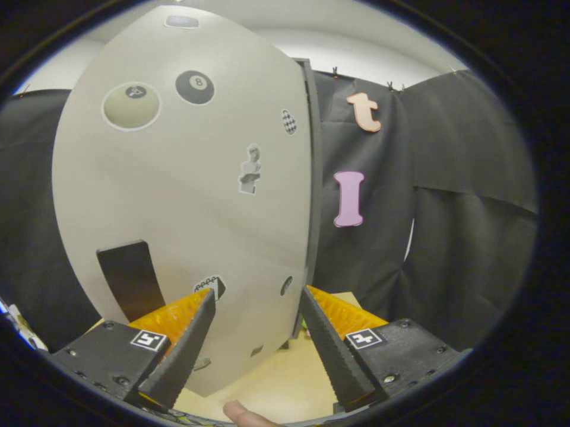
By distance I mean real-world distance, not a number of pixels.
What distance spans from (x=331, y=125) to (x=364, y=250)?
63.8 centimetres

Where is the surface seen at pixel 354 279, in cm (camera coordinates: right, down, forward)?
(34.9, 35.3, 85.2)

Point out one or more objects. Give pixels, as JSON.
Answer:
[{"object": "dark rectangular handle", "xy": [130, 279]}]

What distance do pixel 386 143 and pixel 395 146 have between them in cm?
5.2

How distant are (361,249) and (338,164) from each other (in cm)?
43.6

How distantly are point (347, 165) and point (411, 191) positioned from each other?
360mm

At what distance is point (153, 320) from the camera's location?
0.248 feet

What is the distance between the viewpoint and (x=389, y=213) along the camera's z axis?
799 mm

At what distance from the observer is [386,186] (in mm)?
778

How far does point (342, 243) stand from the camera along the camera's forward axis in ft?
2.686

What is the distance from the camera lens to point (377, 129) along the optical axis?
0.728 meters

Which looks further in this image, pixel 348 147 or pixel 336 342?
pixel 348 147

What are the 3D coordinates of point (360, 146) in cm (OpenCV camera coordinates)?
(33.0, -32.7, 74.5)

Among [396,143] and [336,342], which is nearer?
[336,342]

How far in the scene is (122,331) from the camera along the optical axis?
50mm

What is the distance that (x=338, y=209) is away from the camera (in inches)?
31.20

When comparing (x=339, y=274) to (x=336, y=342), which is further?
(x=339, y=274)

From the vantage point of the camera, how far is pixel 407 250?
2.721ft
